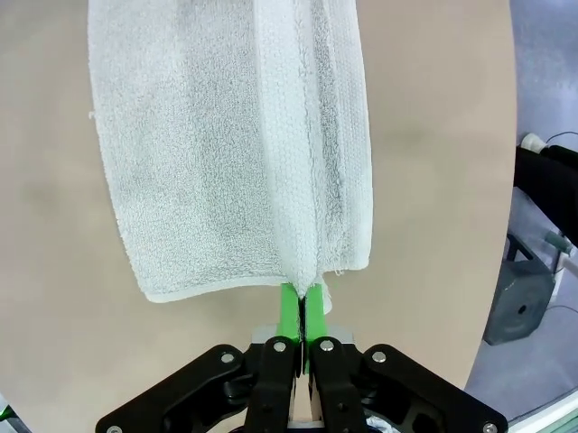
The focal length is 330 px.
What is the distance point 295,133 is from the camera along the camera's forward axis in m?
0.16

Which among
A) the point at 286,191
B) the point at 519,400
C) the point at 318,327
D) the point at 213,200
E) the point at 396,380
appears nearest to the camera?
the point at 396,380

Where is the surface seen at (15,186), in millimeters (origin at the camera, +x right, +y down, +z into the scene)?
(-209, -28, 184)

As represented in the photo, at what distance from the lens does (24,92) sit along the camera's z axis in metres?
0.16

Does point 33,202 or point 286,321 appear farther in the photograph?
point 33,202

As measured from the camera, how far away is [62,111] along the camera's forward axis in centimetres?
17.0

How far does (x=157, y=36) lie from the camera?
15.8 centimetres

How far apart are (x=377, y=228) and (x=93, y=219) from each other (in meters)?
0.19

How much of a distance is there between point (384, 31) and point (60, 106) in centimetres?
21.2

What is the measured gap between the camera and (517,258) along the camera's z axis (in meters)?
1.12

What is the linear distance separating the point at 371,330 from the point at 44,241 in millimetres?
264

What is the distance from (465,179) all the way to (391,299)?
0.10m

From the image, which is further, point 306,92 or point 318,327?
point 306,92

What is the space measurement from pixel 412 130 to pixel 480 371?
191.4 centimetres

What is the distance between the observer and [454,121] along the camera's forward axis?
7.34 inches

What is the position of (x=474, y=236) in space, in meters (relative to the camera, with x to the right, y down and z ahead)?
(0.137, 0.010, 0.217)

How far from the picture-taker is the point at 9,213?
0.19 m

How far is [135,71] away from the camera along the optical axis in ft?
0.54

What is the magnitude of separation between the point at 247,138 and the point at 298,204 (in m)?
0.05

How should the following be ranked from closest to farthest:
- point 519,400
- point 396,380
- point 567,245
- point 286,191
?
point 396,380 < point 286,191 < point 567,245 < point 519,400

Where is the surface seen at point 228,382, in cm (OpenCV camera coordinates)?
(-2.0, 5.1, 9.5)

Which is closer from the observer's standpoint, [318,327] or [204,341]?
[318,327]

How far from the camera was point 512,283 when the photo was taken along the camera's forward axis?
0.80 meters
